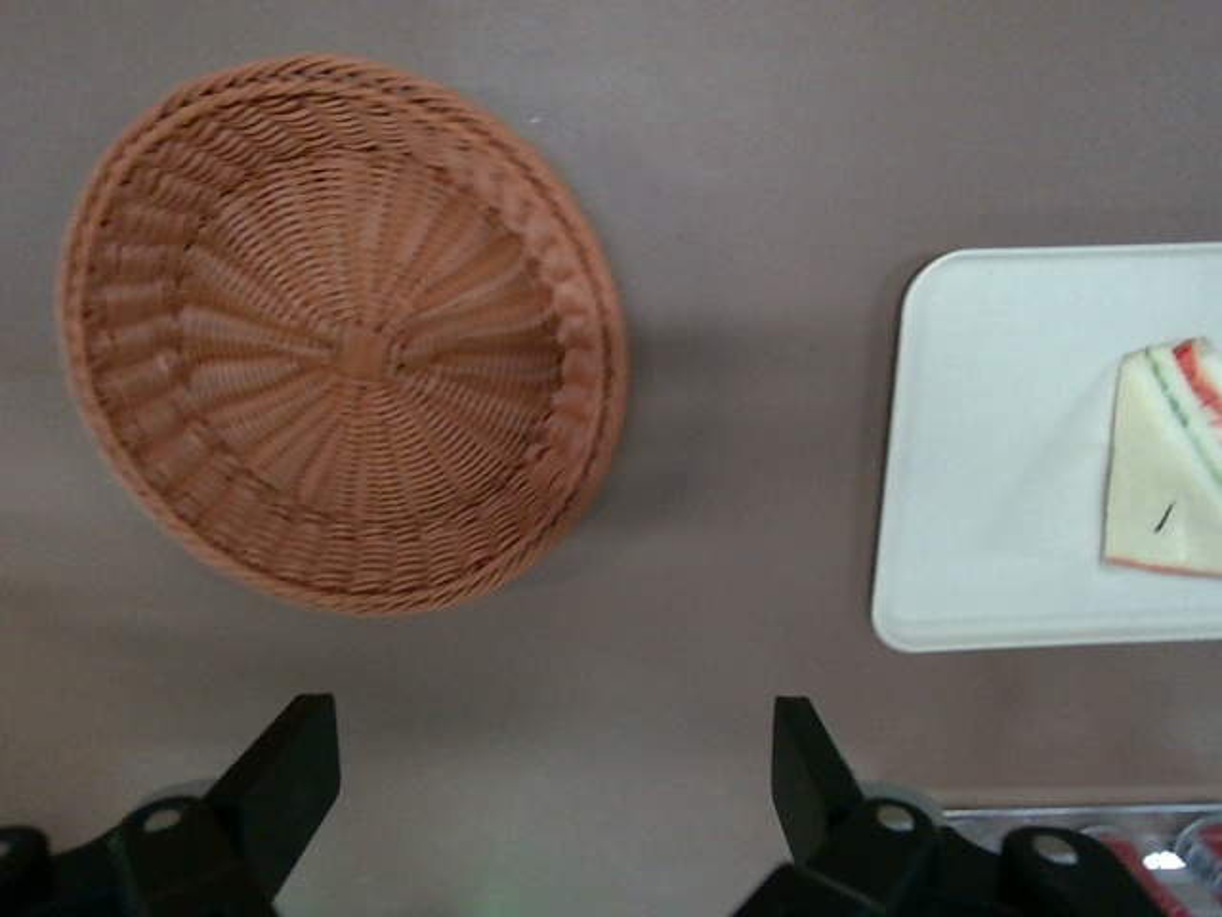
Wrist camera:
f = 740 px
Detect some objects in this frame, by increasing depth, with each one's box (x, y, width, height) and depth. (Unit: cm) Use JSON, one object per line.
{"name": "brown wicker basket", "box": [61, 57, 565, 556], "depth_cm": 42.1}
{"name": "white rectangular tray", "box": [873, 243, 349, 408], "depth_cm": 48.9}

